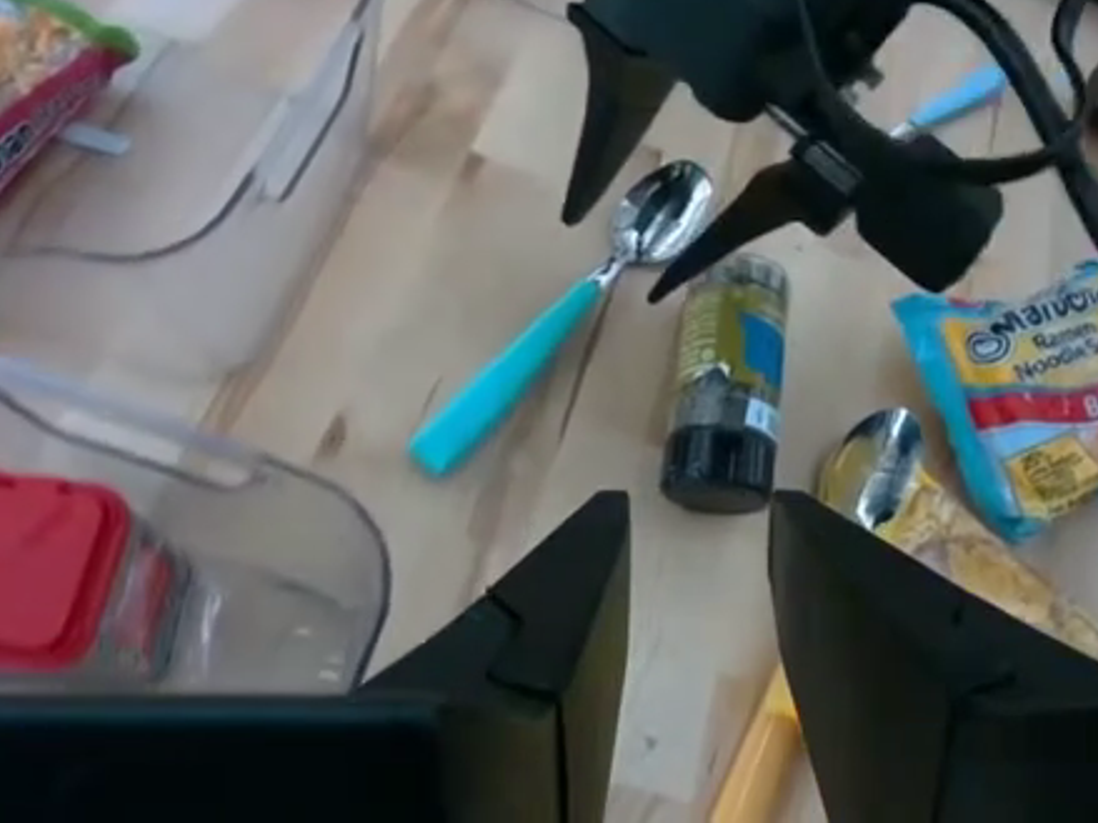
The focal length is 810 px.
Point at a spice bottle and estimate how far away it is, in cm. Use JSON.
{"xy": [716, 481], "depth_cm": 30.2}
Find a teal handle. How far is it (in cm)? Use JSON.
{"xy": [478, 408], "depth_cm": 32.2}
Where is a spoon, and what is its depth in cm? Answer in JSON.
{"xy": [661, 213], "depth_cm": 37.7}
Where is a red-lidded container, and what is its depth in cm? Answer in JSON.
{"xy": [1, 574], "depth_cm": 19.7}
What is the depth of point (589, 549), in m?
0.086
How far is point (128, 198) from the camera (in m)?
0.334
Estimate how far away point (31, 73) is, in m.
0.307
